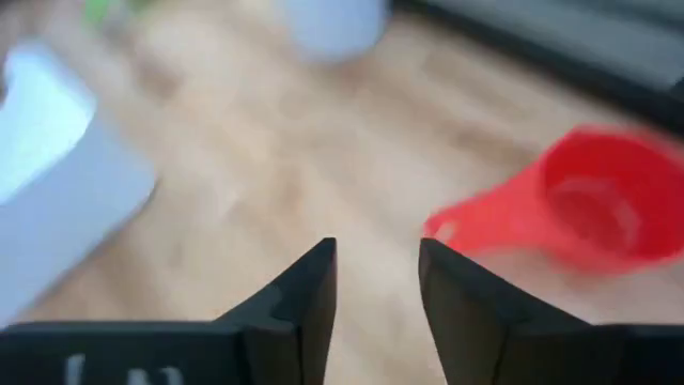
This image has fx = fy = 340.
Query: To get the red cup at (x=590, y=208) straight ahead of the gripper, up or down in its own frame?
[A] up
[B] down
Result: B
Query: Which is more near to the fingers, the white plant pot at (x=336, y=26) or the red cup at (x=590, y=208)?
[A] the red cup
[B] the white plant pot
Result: A
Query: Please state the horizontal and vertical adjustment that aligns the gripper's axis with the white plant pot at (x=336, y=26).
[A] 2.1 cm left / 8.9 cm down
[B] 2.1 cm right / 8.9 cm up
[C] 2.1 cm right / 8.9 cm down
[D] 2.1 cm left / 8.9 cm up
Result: D
